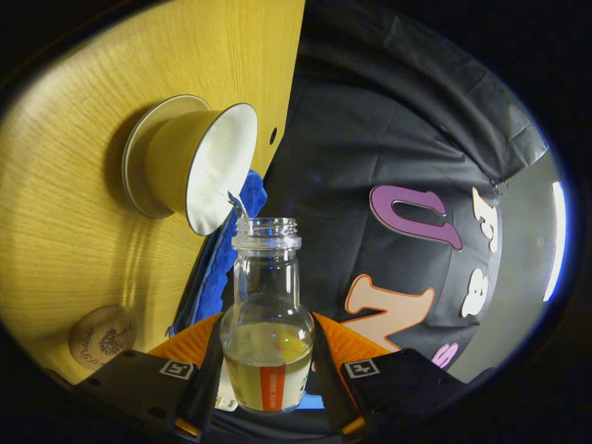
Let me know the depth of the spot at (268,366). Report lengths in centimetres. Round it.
roughly 8cm

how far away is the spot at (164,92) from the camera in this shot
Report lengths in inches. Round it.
roughly 3in

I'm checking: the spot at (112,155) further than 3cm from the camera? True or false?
true

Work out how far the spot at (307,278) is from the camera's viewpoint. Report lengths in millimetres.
roughly 563mm

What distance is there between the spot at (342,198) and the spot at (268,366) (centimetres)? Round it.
roughly 57cm

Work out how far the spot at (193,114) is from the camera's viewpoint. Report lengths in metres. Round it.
roughly 0.08m

